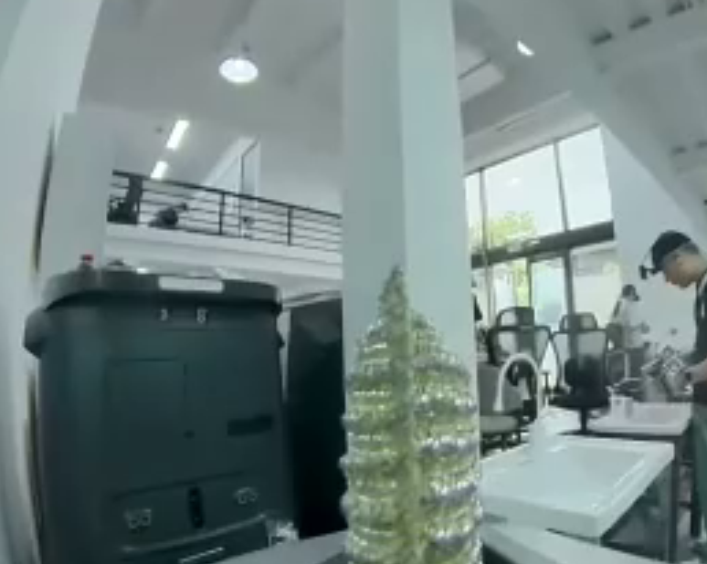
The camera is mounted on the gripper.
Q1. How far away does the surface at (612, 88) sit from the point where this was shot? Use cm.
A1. 231.9 centimeters.

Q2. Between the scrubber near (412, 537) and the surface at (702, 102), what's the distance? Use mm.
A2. 3942 millimeters.

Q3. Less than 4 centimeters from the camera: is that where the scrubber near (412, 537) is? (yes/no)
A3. No.

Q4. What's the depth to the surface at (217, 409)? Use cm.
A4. 90.1 centimeters.

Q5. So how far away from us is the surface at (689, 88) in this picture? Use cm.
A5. 238.0 centimeters.

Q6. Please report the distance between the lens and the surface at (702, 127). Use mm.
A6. 2816 millimeters.

